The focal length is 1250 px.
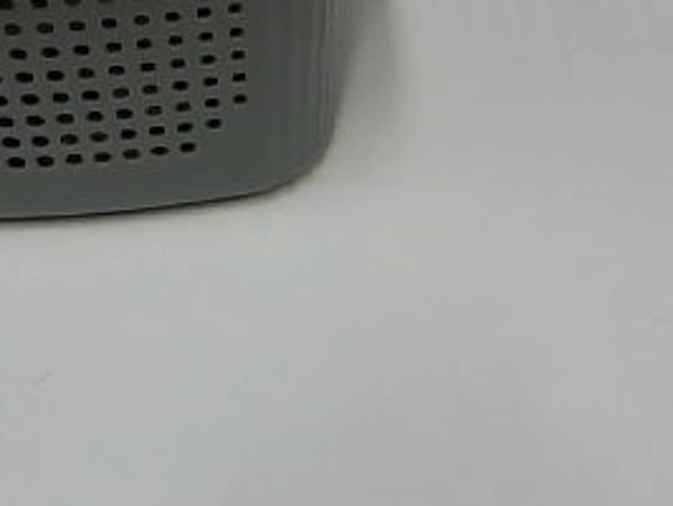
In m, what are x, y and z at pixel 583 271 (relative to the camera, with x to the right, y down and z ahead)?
(0.092, 0.007, 0.466)

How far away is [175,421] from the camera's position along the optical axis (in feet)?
1.379

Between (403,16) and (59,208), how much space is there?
188 mm

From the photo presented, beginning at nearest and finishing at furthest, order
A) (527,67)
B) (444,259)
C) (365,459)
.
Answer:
(365,459)
(444,259)
(527,67)

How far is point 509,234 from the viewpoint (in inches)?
18.82

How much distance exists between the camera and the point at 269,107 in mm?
448

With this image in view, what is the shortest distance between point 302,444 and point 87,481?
0.234ft

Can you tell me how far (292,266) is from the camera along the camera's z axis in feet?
1.527

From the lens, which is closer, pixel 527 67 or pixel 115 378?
pixel 115 378

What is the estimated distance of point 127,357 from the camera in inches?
17.22

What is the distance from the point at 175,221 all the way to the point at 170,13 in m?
0.097

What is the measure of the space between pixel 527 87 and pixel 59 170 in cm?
20.3

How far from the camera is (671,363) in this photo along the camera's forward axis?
1.440 feet

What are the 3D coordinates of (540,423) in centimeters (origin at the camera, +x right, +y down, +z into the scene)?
(6.9, 5.8, 42.1)

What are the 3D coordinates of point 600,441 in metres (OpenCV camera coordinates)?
(0.088, 0.063, 0.417)

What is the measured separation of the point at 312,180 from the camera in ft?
1.623

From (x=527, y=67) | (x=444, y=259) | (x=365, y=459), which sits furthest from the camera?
(x=527, y=67)

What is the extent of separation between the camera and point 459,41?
55.2 centimetres

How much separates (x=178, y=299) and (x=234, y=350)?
0.031 meters

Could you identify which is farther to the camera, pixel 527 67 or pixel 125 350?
pixel 527 67

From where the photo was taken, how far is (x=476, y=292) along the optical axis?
1.507 ft

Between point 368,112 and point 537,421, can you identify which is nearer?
point 537,421

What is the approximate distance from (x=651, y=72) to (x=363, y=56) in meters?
0.124
